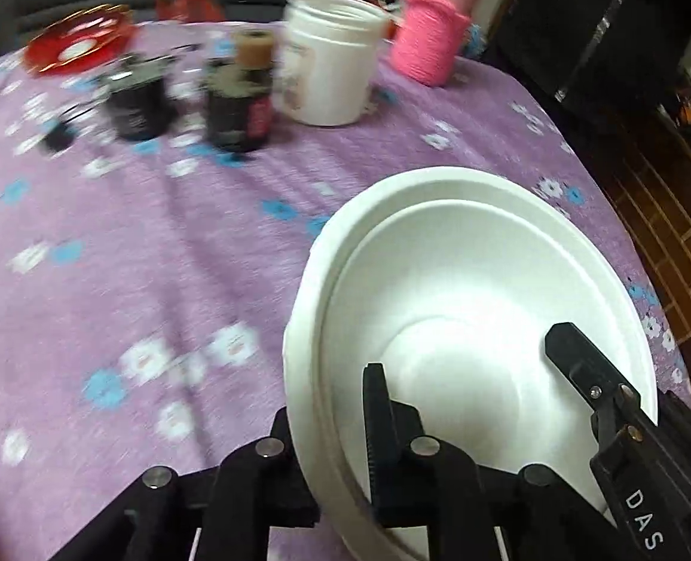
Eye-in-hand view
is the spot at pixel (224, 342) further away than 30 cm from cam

No

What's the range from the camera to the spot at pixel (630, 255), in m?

About 0.314 m

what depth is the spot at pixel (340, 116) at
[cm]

About 30.2 cm

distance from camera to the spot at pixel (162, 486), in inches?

About 2.5 in

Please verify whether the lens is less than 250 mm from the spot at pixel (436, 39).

No

